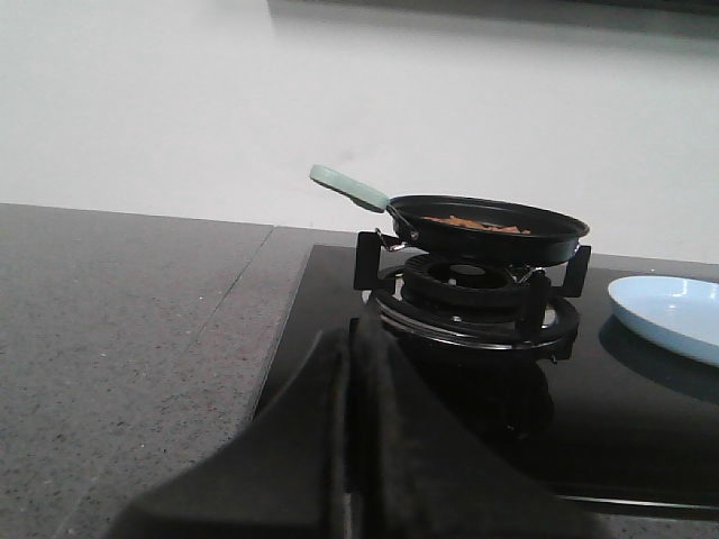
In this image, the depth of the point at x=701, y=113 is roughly 27.9 in.
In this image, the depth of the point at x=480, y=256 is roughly 15.6 in.
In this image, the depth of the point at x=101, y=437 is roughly 10.9 in.
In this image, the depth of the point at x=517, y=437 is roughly 11.8 in.
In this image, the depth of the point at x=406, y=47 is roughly 27.0 in.
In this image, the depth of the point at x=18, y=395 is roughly 12.2 in.
